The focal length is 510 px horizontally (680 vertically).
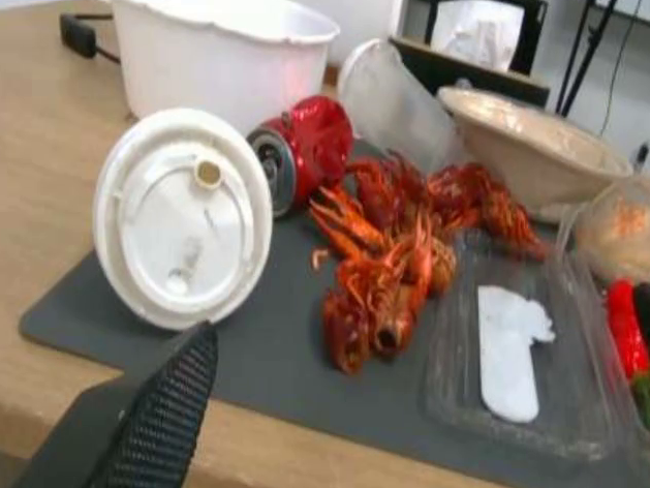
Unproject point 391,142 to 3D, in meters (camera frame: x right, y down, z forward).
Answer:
(0.069, -0.077, 0.513)

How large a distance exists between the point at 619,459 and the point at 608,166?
0.305 metres

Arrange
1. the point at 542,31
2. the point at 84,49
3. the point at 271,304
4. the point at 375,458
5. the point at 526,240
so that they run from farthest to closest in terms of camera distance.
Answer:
the point at 542,31 → the point at 84,49 → the point at 526,240 → the point at 271,304 → the point at 375,458

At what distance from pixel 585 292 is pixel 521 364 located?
10.4cm

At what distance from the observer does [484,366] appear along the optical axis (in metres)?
0.290

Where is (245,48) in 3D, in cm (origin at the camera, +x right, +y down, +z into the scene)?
(-6.2, -11.8, 42.0)

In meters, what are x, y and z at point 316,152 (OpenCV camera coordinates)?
(-0.005, -0.056, 0.422)

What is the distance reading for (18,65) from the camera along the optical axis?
0.542m

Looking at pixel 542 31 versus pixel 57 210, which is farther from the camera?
pixel 542 31

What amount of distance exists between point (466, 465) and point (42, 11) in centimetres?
71.7

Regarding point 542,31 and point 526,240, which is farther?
point 542,31

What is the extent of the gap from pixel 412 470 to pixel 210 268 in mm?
124

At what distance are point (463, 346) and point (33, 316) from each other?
9.24 inches

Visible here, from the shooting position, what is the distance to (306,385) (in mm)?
259

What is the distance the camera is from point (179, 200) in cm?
24.7

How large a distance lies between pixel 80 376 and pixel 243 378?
73mm

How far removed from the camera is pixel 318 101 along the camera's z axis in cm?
46.3

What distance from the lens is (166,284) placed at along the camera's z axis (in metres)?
0.254

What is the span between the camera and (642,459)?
0.768ft

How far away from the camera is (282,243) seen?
364 millimetres

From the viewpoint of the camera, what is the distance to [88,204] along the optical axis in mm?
361

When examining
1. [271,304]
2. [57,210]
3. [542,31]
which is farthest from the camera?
[542,31]

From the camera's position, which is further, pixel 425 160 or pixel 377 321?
pixel 425 160
